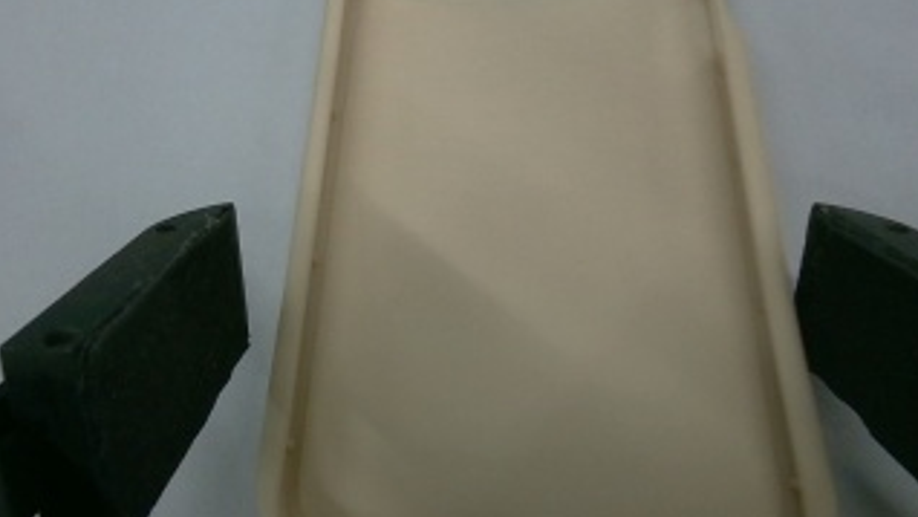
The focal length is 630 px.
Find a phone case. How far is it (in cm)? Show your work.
Pixel: (544, 203)
Opposite edges: (301, 190), (766, 190)
Apparent size = 766 − 301 = 465 px
Physical size ≈ 7.4 cm
Distance = focal length × physical size / apparent size = 630 × 7.4 / 465 = 10.0 cm
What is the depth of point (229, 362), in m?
0.085
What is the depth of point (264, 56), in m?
0.139
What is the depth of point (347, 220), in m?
0.104
